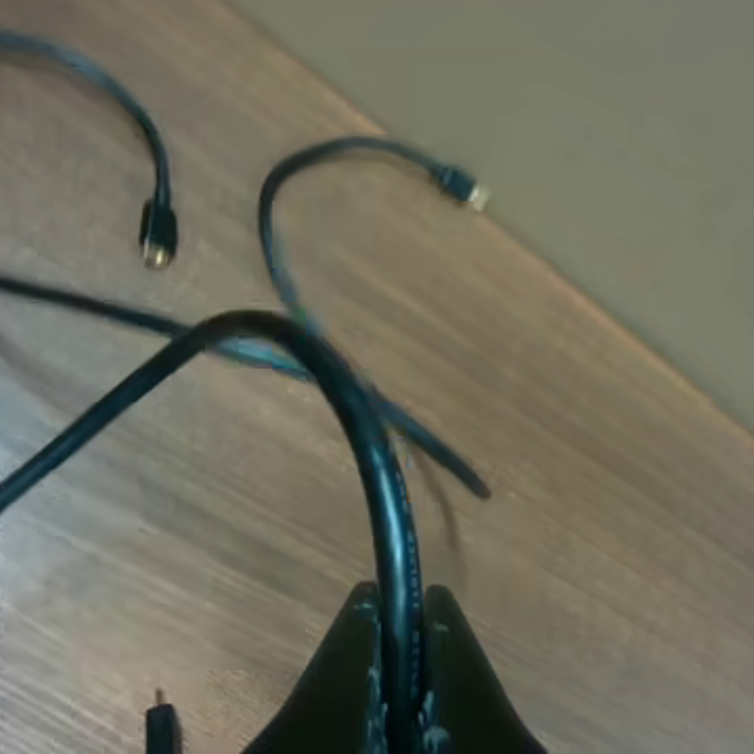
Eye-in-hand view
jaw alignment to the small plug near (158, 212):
Left by 11.0 centimetres, up by 0.6 centimetres.
